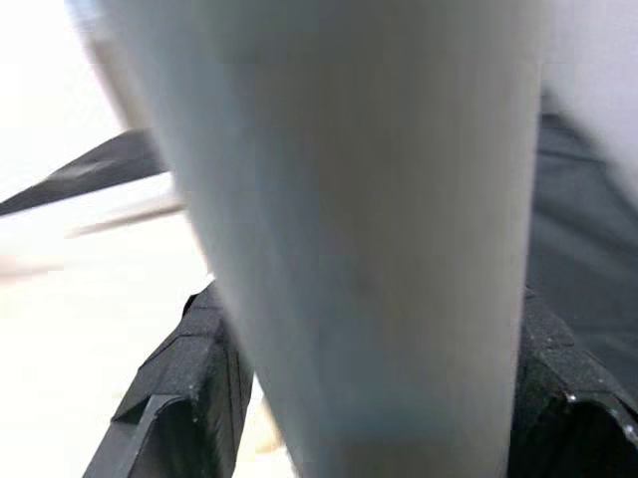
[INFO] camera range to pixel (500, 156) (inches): 1.9
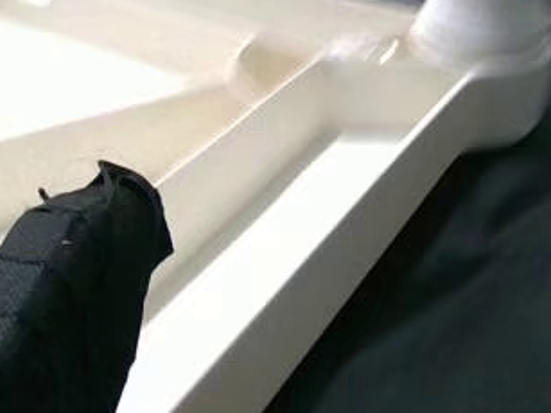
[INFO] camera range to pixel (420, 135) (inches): 9.0
